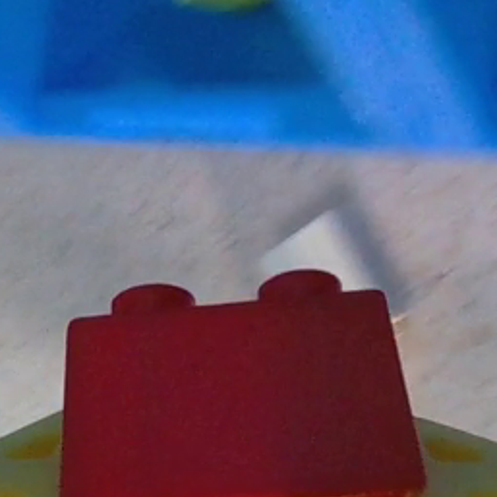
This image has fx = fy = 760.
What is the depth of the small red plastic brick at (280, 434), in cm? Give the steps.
Real size: about 3.2 cm
Opposite edges: (63, 454), (413, 422)
Apparent size = sqrt((413 - 63)^2 + (454 - 422)^2) = 351 px
Depth = focal length * real size / apparent size = 760 * 3.2 / 351 = 6.9 cm
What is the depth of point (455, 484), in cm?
7.1
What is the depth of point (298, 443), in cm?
6.8
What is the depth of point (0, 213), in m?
0.359
